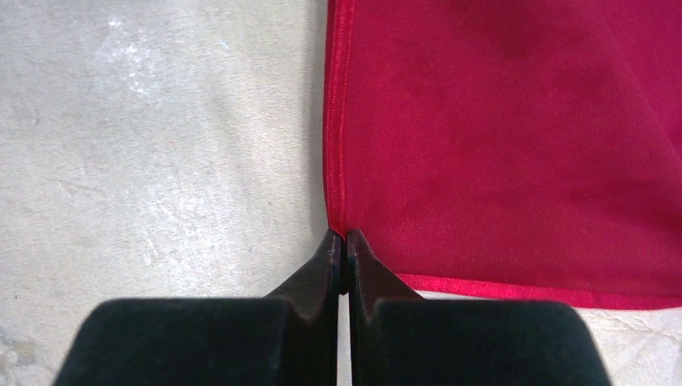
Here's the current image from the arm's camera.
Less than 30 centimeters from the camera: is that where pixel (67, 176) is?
yes
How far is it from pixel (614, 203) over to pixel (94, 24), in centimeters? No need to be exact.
approx 23 centimeters
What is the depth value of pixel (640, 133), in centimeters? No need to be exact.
Somewhere near 15 centimeters.
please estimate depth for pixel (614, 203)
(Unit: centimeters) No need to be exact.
I'd say 16 centimeters.
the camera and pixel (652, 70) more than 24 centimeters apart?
no
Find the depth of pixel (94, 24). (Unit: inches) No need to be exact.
5 inches, roughly.
